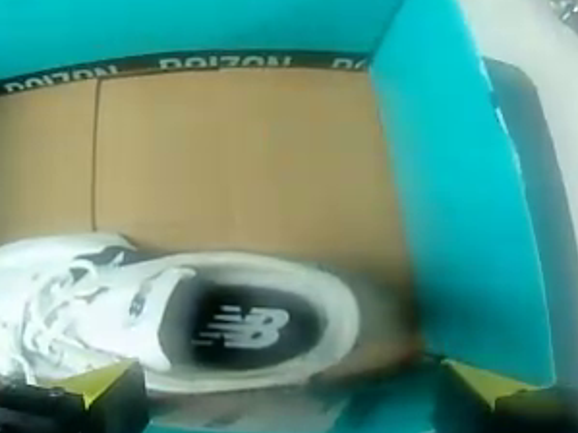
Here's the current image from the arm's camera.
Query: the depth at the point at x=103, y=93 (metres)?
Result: 0.327
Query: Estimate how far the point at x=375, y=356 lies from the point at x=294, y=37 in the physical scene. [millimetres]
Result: 267
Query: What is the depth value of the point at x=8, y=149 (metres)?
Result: 0.300
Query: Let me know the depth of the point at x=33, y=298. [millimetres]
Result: 205
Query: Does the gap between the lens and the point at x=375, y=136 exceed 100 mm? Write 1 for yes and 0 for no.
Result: 1
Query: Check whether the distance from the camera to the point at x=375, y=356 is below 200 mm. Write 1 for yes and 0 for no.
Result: 0
